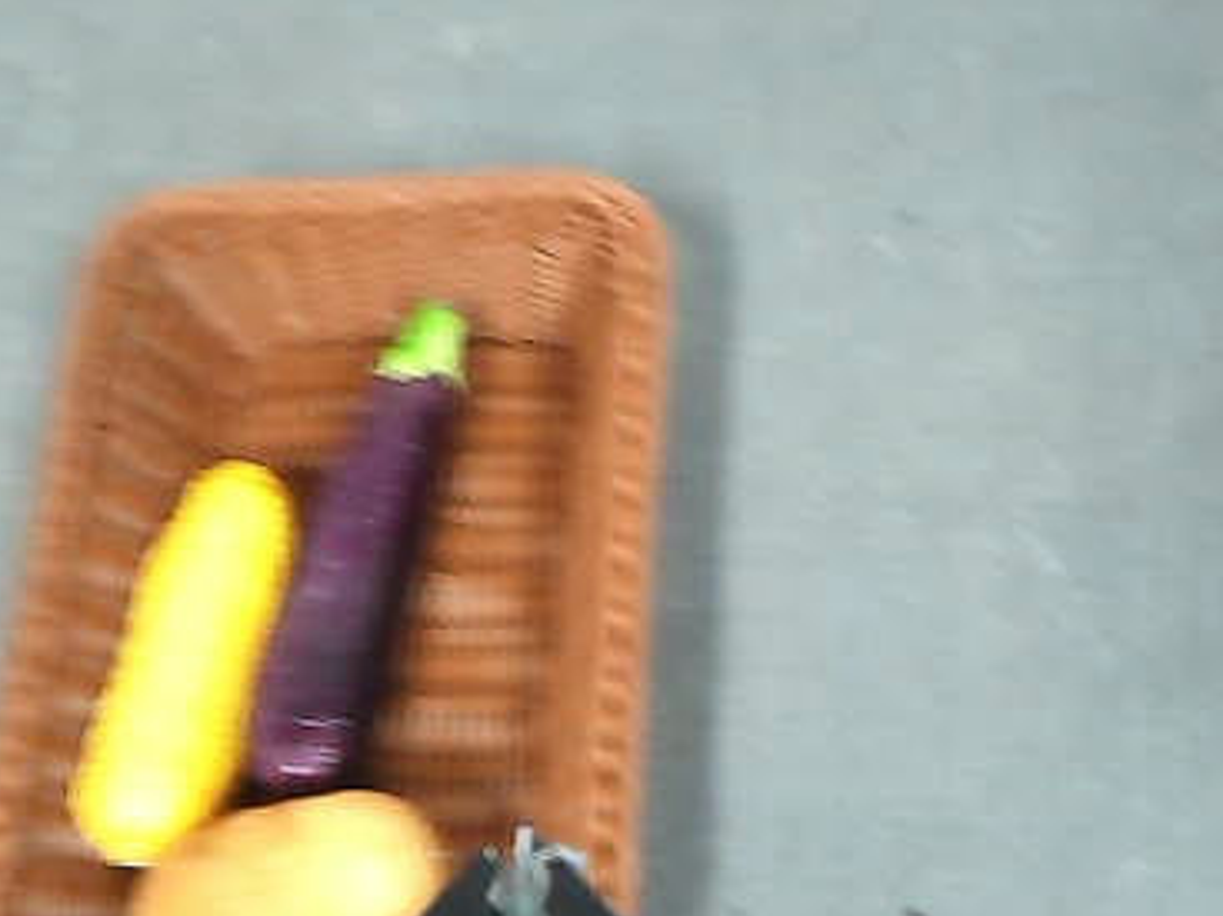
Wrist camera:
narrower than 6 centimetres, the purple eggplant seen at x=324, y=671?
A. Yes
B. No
A. Yes
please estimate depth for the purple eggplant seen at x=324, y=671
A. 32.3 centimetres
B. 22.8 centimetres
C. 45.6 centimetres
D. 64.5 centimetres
C. 45.6 centimetres
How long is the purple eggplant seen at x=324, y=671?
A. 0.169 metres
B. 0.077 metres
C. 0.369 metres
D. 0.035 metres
A. 0.169 metres
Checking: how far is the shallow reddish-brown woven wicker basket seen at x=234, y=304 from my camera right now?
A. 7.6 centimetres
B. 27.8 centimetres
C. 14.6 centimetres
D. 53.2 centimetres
D. 53.2 centimetres
